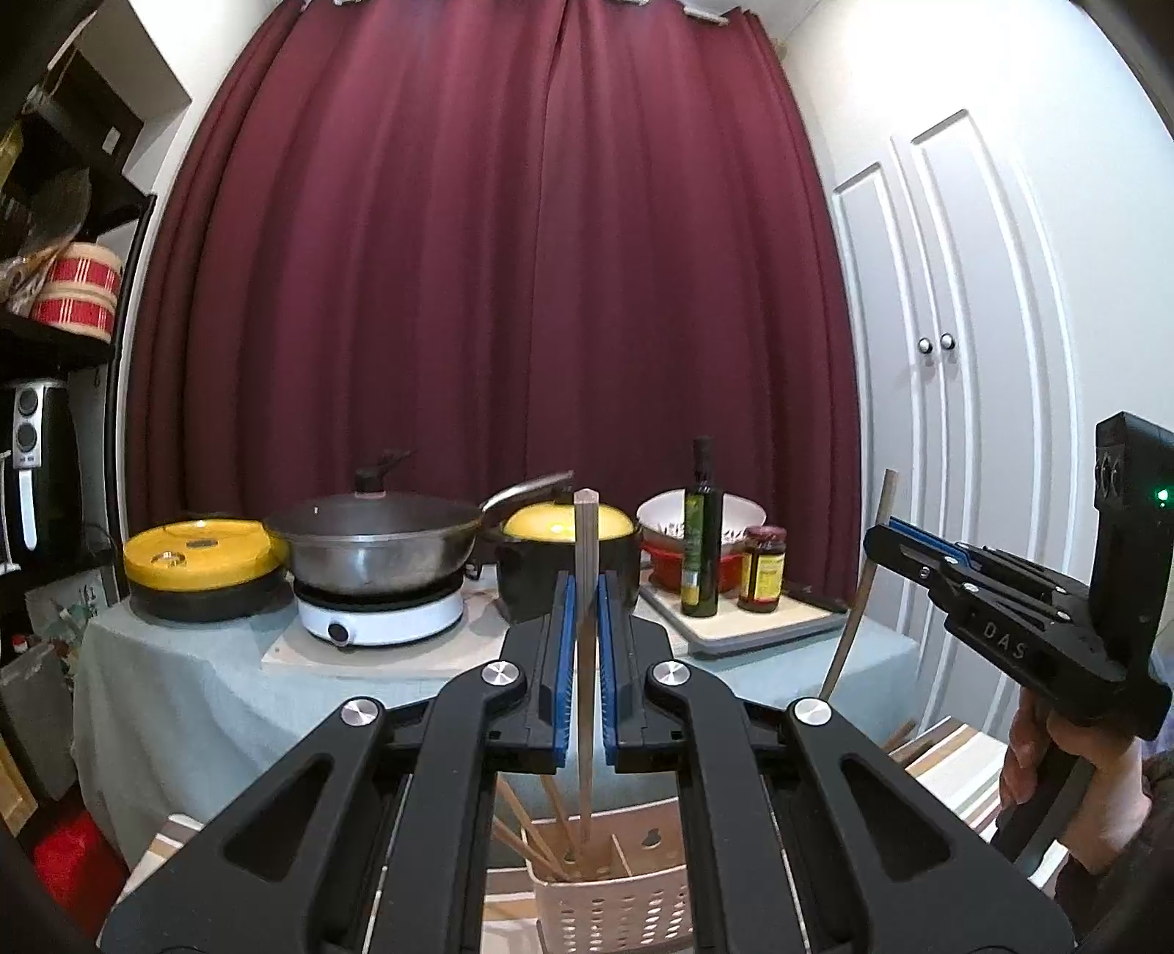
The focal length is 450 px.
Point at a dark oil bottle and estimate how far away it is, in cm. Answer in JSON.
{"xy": [703, 494], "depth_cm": 63.0}
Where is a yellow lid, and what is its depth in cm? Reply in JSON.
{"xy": [540, 521], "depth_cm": 61.2}
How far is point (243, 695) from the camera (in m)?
0.366
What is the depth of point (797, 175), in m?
0.877
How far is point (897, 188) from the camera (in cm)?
76.7
